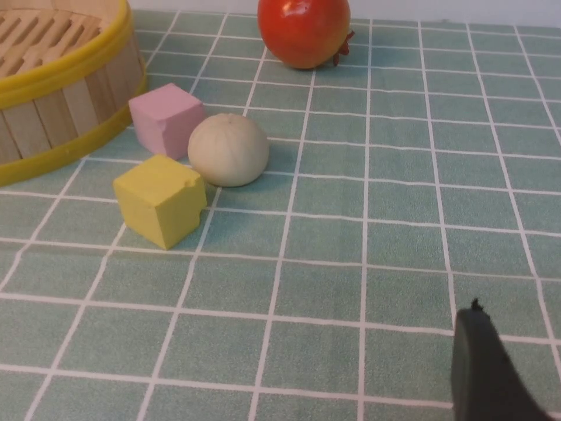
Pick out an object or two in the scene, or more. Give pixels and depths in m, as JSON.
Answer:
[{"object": "cream bun", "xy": [228, 149], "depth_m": 0.337}]

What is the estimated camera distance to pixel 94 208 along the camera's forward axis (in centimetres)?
34.6

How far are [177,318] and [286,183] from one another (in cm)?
12.3

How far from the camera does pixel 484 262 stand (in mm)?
301

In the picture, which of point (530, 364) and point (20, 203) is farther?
point (20, 203)

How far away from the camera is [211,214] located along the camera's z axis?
33.8cm

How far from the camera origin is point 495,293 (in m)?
0.285

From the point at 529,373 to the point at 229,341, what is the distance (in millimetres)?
148

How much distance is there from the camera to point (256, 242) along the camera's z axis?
319 millimetres

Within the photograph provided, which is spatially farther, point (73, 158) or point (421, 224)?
point (73, 158)

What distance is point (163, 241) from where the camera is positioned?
31.1cm

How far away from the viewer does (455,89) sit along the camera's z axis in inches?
17.60

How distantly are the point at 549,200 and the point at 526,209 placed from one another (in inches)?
0.79

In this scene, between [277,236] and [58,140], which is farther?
[58,140]

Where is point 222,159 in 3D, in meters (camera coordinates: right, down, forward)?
(-0.036, -0.032, 0.337)

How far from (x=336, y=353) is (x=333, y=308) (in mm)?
28

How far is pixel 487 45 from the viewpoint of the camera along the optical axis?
504 millimetres

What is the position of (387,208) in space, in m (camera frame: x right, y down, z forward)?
(0.069, -0.001, 0.338)
